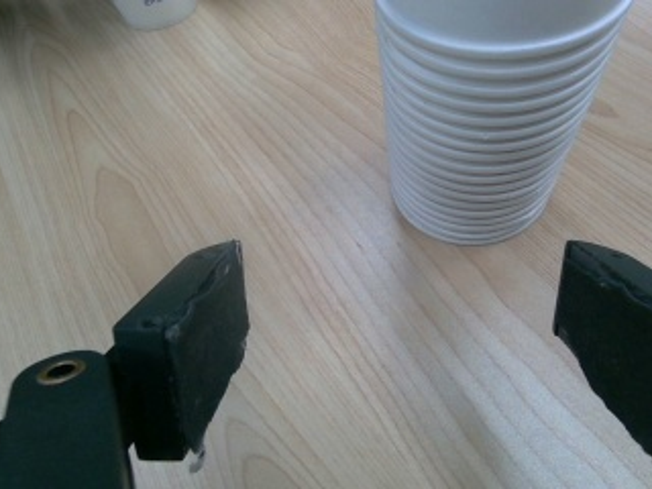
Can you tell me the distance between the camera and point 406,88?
0.13 meters

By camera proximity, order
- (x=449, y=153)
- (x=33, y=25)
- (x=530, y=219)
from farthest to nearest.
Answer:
(x=33, y=25) → (x=530, y=219) → (x=449, y=153)

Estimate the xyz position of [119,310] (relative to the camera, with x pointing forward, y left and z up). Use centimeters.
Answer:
(20.1, 8.9, -2.9)

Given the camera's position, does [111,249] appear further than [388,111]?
Yes

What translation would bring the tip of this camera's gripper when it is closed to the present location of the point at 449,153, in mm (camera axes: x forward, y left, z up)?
(31, -22, 36)

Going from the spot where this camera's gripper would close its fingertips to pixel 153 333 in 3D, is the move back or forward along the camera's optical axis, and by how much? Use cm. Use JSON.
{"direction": "back", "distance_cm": 4.5}

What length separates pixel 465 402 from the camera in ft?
0.51

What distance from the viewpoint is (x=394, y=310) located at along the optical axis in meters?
0.18

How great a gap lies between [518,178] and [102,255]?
187 mm

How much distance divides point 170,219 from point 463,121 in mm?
151

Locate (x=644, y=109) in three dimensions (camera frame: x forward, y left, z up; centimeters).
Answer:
(20.4, -15.8, 6.7)

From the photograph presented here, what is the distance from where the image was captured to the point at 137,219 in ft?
0.74

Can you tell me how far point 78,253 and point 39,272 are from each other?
0.062 feet

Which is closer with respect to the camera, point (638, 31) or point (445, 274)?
point (445, 274)

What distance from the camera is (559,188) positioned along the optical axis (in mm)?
191

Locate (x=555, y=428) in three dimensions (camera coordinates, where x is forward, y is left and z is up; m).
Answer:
(0.144, -0.078, -0.063)

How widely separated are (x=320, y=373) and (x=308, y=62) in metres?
0.18

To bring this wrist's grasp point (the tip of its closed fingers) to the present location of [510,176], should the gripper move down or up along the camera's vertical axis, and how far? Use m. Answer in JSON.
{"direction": "up", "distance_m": 0.030}

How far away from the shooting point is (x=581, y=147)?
20.0cm

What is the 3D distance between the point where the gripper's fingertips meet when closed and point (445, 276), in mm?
76

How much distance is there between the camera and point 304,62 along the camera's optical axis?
0.27m

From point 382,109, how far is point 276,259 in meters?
0.10

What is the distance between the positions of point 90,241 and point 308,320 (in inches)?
4.68

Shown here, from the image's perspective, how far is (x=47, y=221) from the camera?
23.6 centimetres

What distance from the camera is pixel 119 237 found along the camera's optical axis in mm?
222

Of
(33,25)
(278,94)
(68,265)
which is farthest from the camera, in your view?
(33,25)

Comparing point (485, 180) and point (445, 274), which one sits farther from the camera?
point (445, 274)
